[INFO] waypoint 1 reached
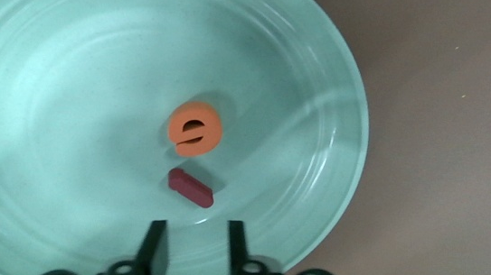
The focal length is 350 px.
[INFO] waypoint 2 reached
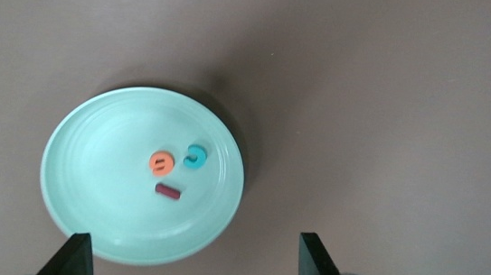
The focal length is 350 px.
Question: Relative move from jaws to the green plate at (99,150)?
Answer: The three-part move needed to put the fingertips on the green plate at (99,150) is 11.1 cm to the left, 0.3 cm up and 19.0 cm forward.

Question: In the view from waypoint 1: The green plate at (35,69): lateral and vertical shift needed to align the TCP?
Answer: To point right at the green plate at (35,69), I need to shift 6.8 cm to the left and 8.0 cm up.

